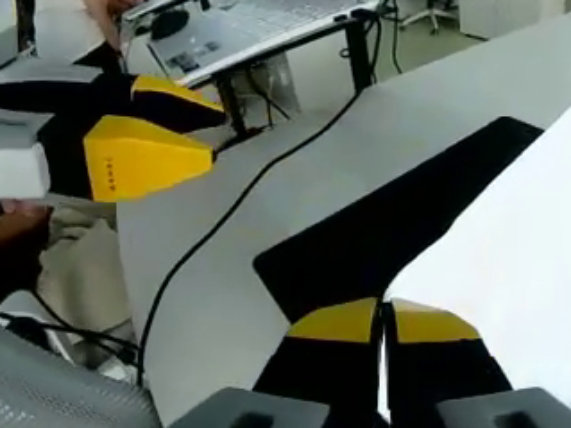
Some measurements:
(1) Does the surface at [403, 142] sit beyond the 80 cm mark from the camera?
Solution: No
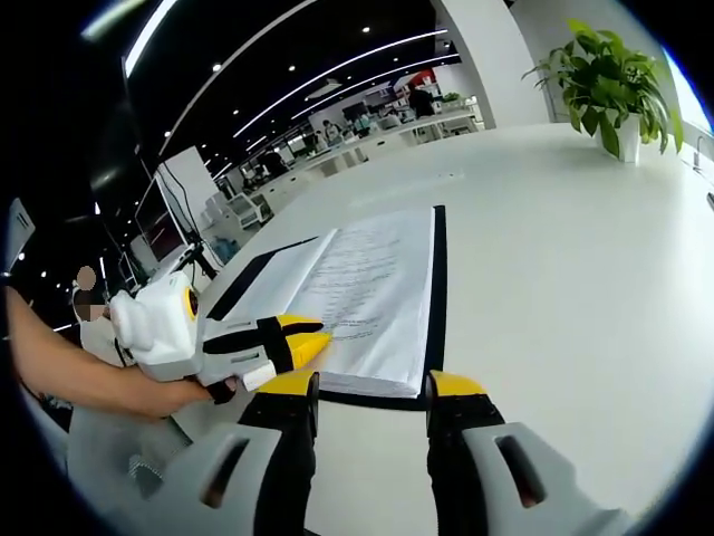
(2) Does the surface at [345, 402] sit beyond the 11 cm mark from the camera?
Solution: Yes
